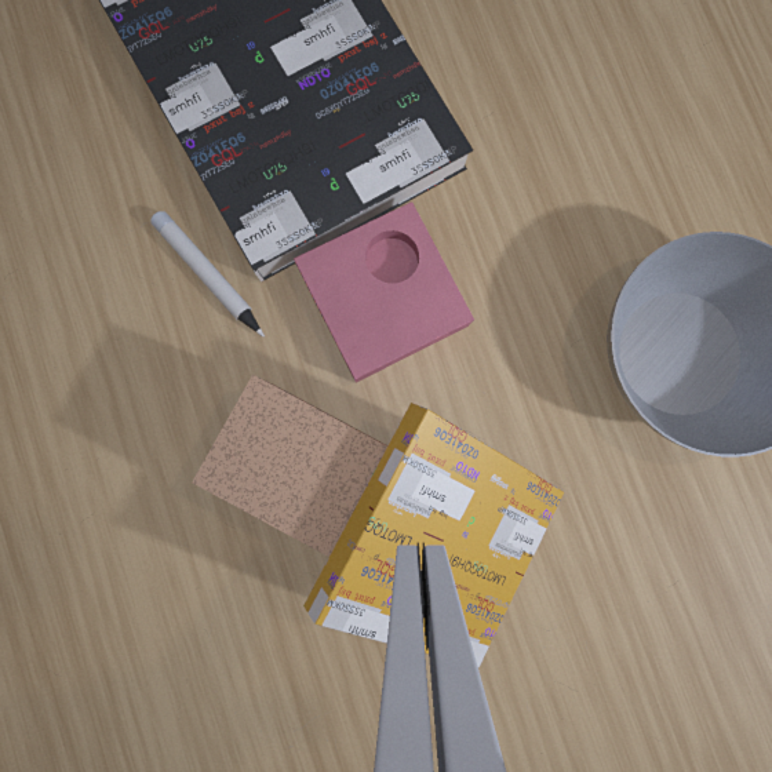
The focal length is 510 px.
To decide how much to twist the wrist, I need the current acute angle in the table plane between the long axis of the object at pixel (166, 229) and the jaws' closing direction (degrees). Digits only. 48
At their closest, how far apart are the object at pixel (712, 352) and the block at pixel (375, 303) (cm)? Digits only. 8
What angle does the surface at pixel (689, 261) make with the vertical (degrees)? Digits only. 32
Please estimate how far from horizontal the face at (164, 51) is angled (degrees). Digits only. 0
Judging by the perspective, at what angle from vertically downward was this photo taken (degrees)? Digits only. 5
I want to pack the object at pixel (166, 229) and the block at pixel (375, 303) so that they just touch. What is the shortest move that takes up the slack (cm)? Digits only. 4
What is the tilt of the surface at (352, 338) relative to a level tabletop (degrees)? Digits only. 0
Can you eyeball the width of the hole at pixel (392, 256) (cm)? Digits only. 3
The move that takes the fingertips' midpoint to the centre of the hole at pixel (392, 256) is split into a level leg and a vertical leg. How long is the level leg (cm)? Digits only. 15
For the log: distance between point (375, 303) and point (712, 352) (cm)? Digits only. 22
